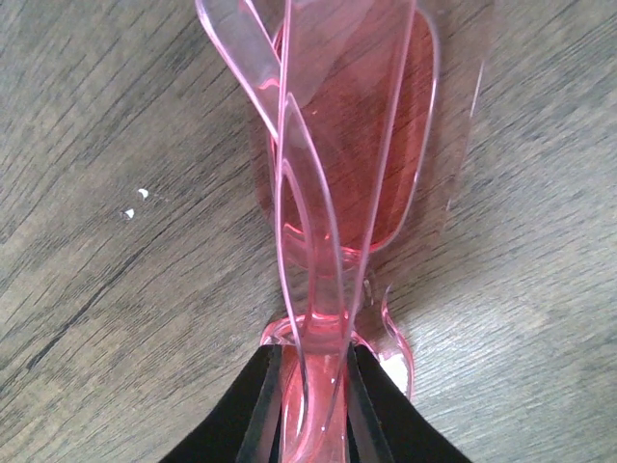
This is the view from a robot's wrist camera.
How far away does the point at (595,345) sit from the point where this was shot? about 0.092 m
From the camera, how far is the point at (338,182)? about 0.088 m
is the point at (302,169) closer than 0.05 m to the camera no
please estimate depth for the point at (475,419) about 0.107 m
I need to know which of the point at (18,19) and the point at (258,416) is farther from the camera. the point at (18,19)
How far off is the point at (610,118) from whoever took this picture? about 0.073 m
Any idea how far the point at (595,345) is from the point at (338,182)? about 0.075 m
